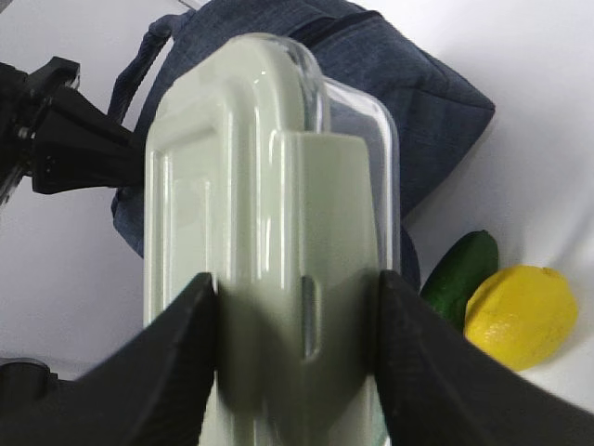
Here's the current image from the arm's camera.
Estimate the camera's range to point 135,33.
786 millimetres
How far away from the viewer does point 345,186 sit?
102 millimetres
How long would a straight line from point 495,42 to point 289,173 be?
363 millimetres
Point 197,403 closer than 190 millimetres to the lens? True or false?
True
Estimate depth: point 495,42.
389 millimetres
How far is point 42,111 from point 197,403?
254 millimetres
